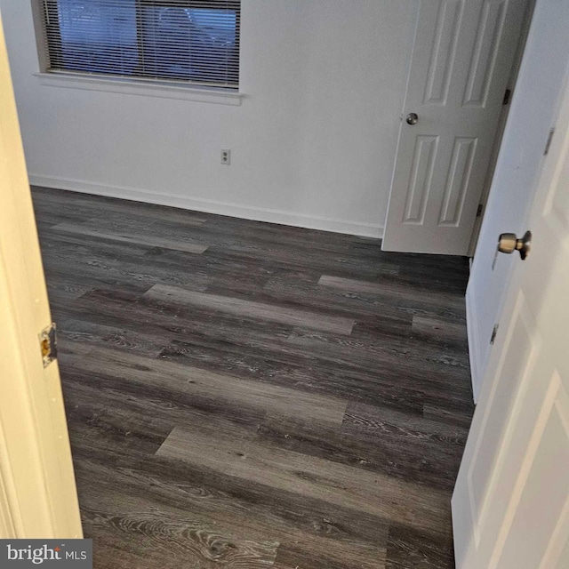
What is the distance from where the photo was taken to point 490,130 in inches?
121

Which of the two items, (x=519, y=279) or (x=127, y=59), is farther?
(x=127, y=59)

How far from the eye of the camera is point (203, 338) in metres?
2.37

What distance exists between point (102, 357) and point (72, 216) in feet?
6.30

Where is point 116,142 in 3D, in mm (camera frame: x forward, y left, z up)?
(4000, 1320, 1117)

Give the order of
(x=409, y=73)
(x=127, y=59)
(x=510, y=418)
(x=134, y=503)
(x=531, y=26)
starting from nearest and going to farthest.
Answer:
(x=510, y=418) → (x=134, y=503) → (x=531, y=26) → (x=409, y=73) → (x=127, y=59)

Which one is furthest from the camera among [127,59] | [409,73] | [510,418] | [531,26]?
[127,59]

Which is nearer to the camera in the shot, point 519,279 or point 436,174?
point 519,279

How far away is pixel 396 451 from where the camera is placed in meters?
1.78

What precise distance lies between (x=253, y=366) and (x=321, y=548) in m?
0.89

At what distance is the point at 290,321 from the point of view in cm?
255

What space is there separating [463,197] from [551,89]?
1.52 m

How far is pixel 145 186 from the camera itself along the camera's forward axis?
4.08m

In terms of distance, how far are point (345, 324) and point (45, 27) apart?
3.29 m

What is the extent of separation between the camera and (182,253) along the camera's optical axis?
10.6 feet

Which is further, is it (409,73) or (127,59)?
(127,59)

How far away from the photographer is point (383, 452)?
5.79 feet

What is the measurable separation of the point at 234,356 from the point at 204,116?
2162 millimetres

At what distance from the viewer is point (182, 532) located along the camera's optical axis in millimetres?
1447

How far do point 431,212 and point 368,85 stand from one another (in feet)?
3.03

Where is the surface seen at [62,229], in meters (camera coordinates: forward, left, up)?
(3.47, 1.52, 0.37)

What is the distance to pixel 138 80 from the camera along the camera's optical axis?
3.79 metres

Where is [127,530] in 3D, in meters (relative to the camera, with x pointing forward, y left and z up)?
(1.44, 0.45, -0.70)
